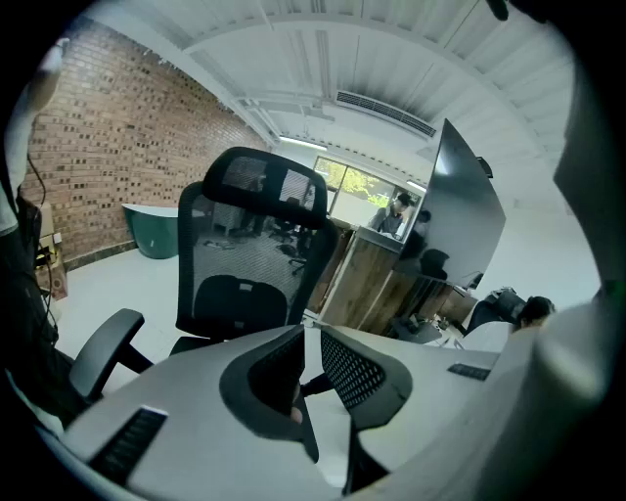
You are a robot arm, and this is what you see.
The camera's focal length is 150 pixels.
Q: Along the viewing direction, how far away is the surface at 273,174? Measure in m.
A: 0.36
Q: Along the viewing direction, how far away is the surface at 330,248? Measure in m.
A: 0.42
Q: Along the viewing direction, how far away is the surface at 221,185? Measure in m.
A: 0.32
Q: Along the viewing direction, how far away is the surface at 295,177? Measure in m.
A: 0.38
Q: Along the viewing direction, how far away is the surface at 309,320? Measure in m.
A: 1.28
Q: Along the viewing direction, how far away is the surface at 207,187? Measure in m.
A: 0.31
